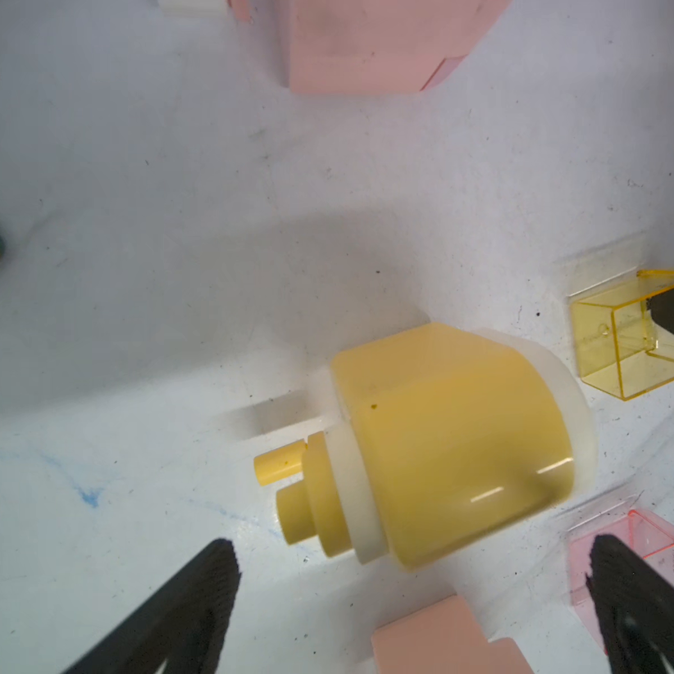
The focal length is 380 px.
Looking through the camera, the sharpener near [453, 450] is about 89 millimeters away.
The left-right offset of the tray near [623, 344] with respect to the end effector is 123 millimeters to the right.
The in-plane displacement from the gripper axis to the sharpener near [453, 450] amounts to 14 millimeters to the right and 26 millimeters up.
